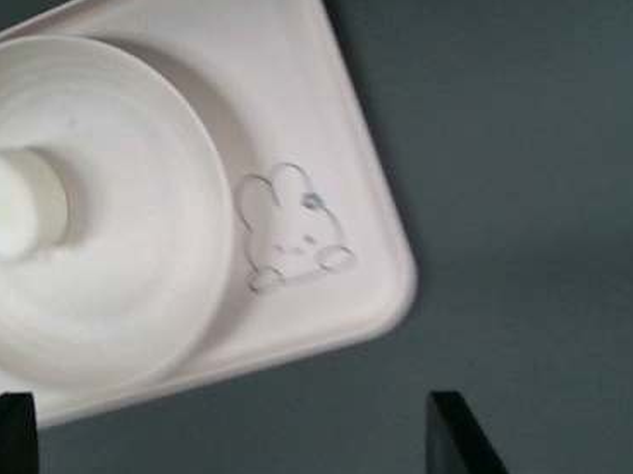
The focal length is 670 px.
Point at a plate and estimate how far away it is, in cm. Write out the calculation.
Location: (110, 306)
Opposite edges: (67, 36), (67, 385)
Size in pixels = 385 - 36 = 349 px
Actual size ≈ 20.1 cm
Depth = focal length · actual size / size in pixels = 670 · 20.1 / 349 = 38.6 cm
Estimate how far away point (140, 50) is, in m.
0.360
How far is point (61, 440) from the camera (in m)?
0.398
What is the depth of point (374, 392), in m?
0.357
